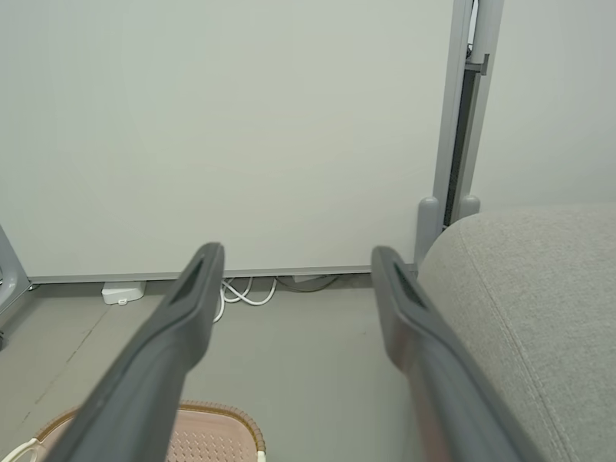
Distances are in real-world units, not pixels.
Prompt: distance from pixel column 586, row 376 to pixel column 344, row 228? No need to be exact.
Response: roughly 567 mm

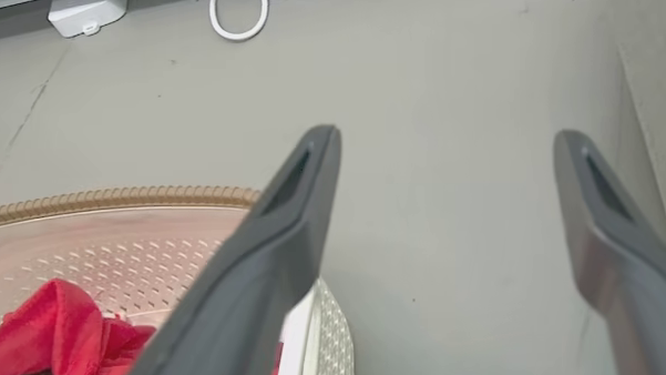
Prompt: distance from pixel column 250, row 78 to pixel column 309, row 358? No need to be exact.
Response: roughly 422 mm

